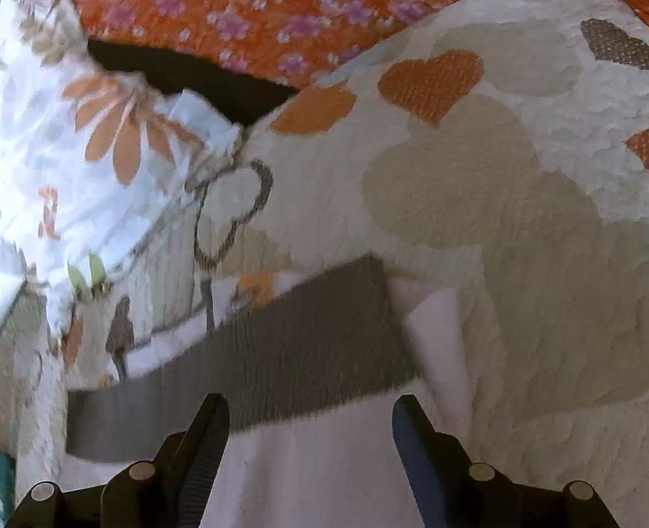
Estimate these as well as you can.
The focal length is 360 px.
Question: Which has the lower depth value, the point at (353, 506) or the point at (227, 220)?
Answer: point at (353, 506)

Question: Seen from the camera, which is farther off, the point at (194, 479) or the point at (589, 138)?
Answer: point at (589, 138)

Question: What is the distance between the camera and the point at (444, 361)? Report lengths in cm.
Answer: 15.5

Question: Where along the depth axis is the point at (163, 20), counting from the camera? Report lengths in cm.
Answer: 28.2

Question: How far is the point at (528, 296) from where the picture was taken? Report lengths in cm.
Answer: 14.6

